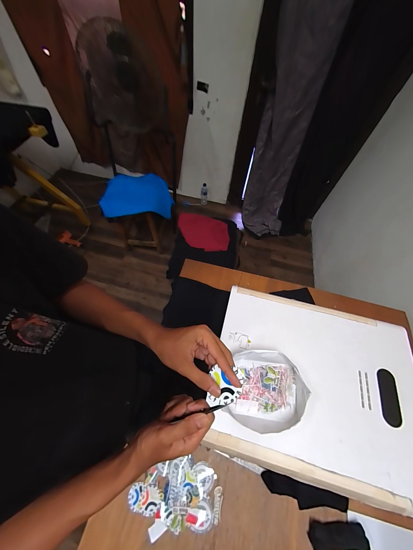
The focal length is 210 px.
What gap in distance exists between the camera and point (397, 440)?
1.475 feet

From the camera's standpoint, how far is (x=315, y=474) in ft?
1.377

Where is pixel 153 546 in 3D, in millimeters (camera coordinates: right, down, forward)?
(-122, 631, 477)

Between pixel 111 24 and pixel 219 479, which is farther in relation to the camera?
pixel 111 24

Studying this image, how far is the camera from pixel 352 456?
43.4 cm

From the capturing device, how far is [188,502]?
1.663 feet

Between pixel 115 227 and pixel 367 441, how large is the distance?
204.0 centimetres

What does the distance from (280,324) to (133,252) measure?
1.556 meters

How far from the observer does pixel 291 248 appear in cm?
200.5

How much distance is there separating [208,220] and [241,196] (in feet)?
3.895

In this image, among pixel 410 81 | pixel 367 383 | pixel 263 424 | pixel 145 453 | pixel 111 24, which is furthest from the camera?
pixel 410 81

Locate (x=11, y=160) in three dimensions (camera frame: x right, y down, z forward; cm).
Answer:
(-136.5, -80.3, 143.9)

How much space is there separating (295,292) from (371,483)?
1.774 feet

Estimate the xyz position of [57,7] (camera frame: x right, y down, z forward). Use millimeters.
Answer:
(-886, -1590, 1220)

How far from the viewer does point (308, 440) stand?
0.447 meters

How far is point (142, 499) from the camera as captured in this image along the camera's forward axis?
51.0 cm

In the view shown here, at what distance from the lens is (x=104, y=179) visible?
2.323 meters

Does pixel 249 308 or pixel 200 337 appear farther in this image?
pixel 249 308

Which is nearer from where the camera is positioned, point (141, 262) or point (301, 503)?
point (301, 503)

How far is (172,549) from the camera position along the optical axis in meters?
0.477

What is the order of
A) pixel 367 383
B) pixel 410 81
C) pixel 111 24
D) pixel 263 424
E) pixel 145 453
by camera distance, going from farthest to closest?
pixel 410 81 → pixel 111 24 → pixel 367 383 → pixel 263 424 → pixel 145 453

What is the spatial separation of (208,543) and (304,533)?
0.755 ft

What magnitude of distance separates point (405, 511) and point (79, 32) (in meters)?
2.342
